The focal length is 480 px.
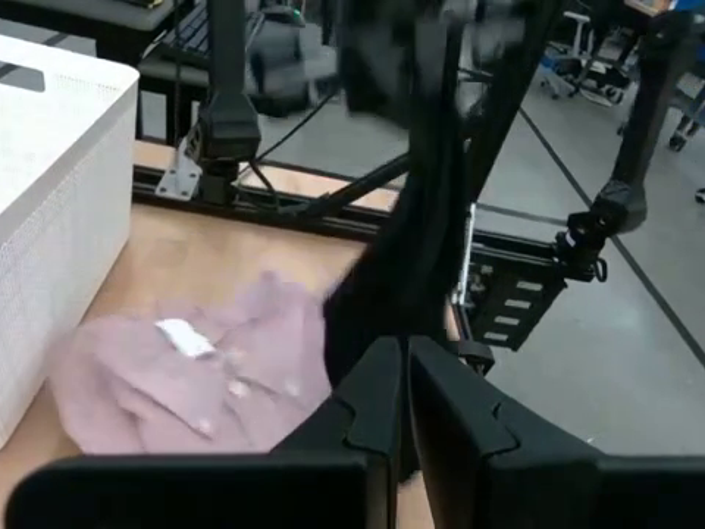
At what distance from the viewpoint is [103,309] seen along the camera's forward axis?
536 mm

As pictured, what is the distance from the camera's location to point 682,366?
2.156 metres

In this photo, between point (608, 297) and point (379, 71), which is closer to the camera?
point (379, 71)

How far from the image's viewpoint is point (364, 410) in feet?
0.229

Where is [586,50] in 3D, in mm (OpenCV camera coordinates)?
(2500, -2278, 5028)

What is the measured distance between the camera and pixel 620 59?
5011 millimetres

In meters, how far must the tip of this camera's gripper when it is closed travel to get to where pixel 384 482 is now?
0.056

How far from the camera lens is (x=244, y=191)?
75.1 cm

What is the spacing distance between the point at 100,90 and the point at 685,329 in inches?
109.04

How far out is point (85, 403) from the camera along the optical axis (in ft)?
1.242

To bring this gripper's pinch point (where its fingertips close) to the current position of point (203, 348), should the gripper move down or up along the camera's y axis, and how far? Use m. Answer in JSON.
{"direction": "down", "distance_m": 0.058}

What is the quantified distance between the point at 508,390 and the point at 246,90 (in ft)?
5.071

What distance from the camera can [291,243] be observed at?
712mm

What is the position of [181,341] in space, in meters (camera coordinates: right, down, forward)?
(-0.154, 0.070, 0.430)

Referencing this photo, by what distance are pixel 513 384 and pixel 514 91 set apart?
146.7 cm

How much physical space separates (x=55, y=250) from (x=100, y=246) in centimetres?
12.1

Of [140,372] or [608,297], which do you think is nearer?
[140,372]

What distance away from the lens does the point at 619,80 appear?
512.7 cm

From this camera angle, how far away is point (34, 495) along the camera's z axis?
0.036 metres

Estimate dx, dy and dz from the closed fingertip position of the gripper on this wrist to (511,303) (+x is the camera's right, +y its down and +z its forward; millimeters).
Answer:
(270, 49, 725)

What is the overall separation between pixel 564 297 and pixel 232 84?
215.7 centimetres

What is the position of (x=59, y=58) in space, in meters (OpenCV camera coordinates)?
(-0.319, -0.224, 0.517)

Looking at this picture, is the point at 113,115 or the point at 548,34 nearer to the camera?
the point at 113,115

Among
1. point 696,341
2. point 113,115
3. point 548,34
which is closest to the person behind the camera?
point 113,115

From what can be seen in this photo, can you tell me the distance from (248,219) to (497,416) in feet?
2.251

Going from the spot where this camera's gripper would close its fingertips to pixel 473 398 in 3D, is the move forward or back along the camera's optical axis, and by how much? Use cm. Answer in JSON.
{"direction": "back", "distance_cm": 3.6}

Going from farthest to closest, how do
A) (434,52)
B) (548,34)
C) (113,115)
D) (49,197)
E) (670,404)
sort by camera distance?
1. (670,404)
2. (548,34)
3. (113,115)
4. (49,197)
5. (434,52)
